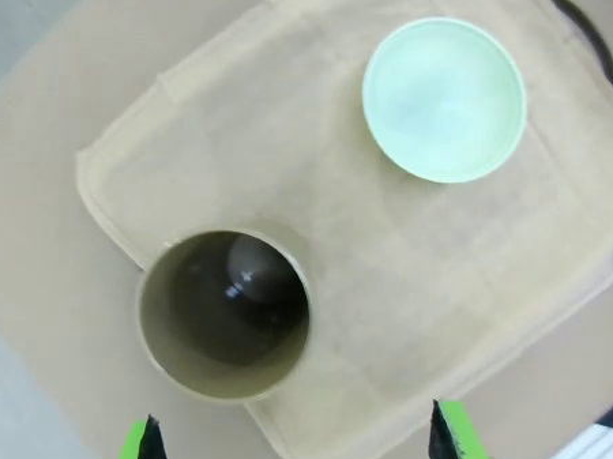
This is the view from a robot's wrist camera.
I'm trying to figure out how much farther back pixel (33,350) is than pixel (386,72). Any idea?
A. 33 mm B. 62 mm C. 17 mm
B.
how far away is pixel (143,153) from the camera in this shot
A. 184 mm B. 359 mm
B.
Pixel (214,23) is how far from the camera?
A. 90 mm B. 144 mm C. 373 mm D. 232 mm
C.
